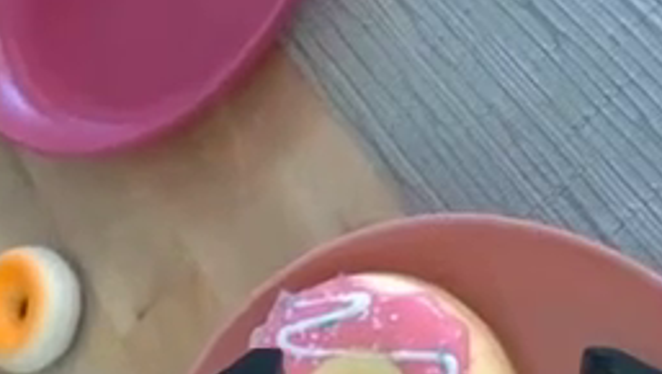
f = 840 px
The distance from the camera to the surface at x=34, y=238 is 34.9 centimetres.
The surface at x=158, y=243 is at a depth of 31.5 centimetres.
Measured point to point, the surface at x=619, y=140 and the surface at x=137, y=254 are 17.9 centimetres apart.
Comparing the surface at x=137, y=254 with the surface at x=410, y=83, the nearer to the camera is the surface at x=410, y=83.
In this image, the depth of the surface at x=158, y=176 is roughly 32.2 centimetres.
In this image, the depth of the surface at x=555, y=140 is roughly 24.7 centimetres.
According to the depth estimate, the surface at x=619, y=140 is 23.8 centimetres from the camera.
